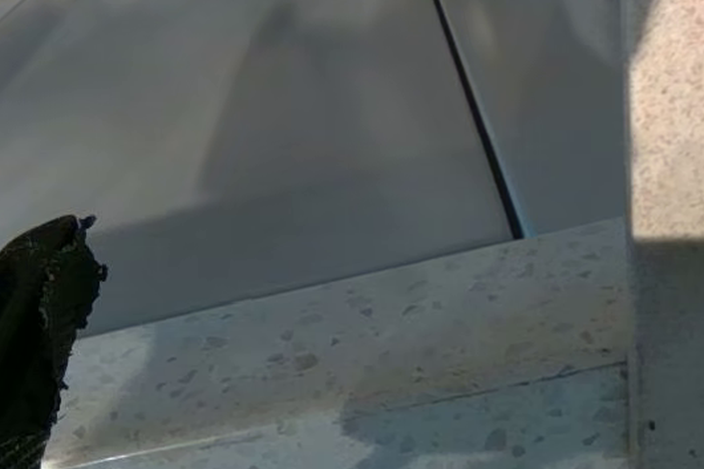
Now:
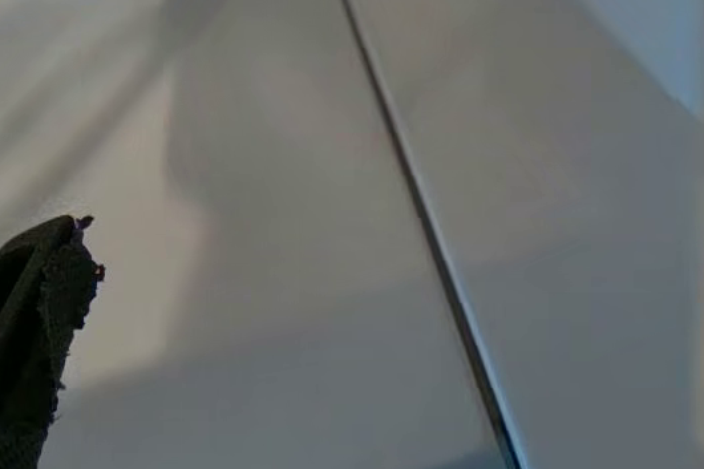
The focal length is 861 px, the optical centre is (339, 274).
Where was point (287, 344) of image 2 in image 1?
[362, 187]
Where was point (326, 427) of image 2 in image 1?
[386, 229]
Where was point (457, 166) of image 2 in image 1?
[507, 90]
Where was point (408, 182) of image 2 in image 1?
[467, 100]
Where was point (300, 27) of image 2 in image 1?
[392, 7]
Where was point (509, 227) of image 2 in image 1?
[541, 124]
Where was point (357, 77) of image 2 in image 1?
[435, 39]
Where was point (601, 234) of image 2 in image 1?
[610, 127]
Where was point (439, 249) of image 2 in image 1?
[485, 136]
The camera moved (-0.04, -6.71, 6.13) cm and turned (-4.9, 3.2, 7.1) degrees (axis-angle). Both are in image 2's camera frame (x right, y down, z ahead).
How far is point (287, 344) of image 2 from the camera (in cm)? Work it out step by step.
In image 1: (362, 187)
Lens distortion: small
Without the rotation = (362, 187) rotated by (4.9, -3.2, -7.1) degrees = (298, 113)
Parallax in y = 113 - 344 = -231 px
Pixels from centre = 113 - 274 = -161 px
Depth = (focal length * move down - pixels from centre * move ahead) / parallax = (861 * (-6.71) - (-161) * 6.13) / (-231) = (-5777.31 - (-986.93)) / (-231) = -4790.38 / (-231) = 20.7 cm
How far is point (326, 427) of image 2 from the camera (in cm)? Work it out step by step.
In image 1: (386, 229)
Lens distortion: small
Without the rotation = (386, 229) rotated by (4.9, -3.2, -7.1) degrees = (328, 152)
Parallax in y = 152 - 427 = -275 px
Pixels from centre = 152 - 274 = -122 px
Depth = (focal length * move down - pixels from centre * move ahead) / parallax = (861 * (-6.71) - (-122) * 6.13) / (-275) = (-5777.31 - (-747.86)) / (-275) = -5029.45 / (-275) = 18.3 cm
